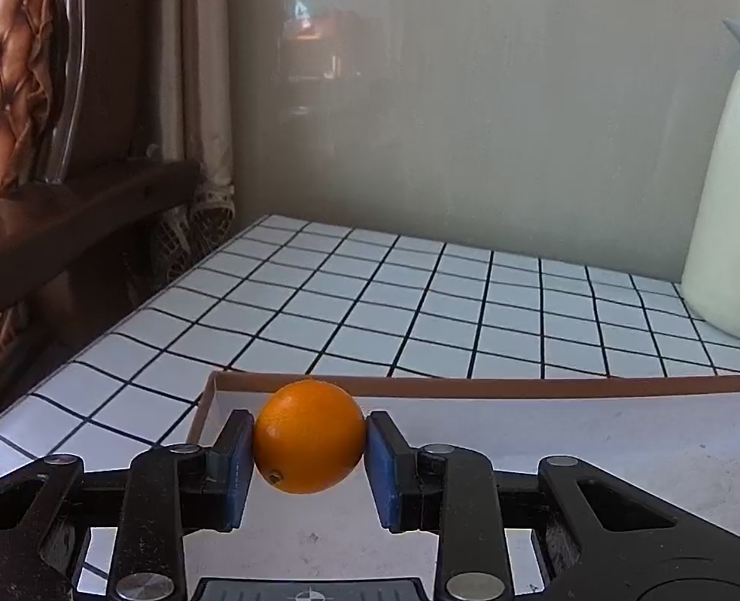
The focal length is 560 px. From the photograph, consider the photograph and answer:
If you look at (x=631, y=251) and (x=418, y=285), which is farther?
(x=631, y=251)

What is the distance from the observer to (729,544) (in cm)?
6.4

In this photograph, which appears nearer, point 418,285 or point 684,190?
point 418,285

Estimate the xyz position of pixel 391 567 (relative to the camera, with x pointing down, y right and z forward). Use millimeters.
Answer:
(107, 10, 210)

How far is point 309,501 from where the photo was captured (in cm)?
23.9

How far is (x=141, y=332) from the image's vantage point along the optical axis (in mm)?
360

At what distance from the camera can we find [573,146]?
51.8 centimetres

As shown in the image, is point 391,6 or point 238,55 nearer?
point 391,6

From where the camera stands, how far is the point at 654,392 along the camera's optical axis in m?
0.266

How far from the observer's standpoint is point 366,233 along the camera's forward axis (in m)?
0.560

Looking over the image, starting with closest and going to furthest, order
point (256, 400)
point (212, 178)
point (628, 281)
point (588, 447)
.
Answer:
1. point (256, 400)
2. point (588, 447)
3. point (628, 281)
4. point (212, 178)

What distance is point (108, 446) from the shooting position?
10.15 inches

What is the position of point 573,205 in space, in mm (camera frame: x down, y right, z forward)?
(-94, 207, 540)

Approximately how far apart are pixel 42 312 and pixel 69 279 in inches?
2.18

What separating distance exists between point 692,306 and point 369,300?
0.949 feet

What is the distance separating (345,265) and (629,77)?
33.1 cm

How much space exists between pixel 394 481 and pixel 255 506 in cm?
14.8

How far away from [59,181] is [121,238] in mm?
83

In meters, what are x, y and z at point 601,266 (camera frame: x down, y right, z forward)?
(-0.034, 0.242, 0.555)

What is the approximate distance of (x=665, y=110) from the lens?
476 mm

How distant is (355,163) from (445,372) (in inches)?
12.19

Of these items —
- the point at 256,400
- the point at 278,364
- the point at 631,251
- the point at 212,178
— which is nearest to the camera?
the point at 256,400

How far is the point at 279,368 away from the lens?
33.8 cm
